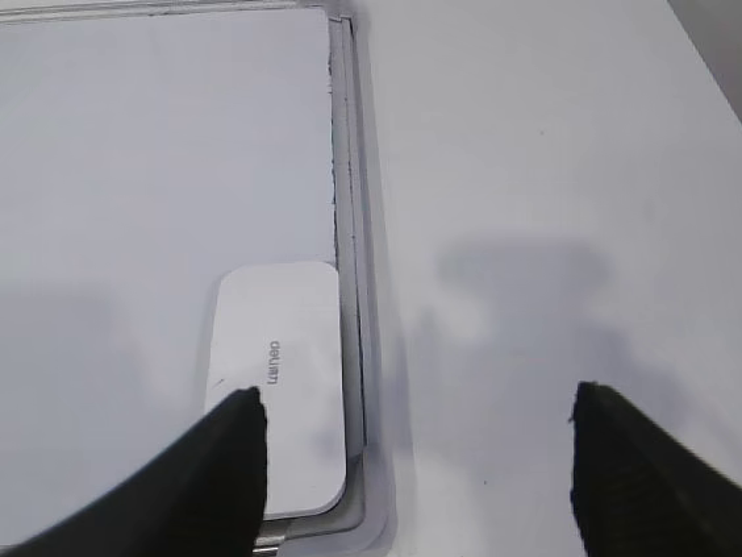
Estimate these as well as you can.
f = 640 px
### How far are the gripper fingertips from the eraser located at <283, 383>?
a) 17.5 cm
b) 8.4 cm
a

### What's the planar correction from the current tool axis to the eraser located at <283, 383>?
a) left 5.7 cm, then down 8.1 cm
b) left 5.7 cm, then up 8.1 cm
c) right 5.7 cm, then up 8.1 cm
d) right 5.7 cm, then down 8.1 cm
a

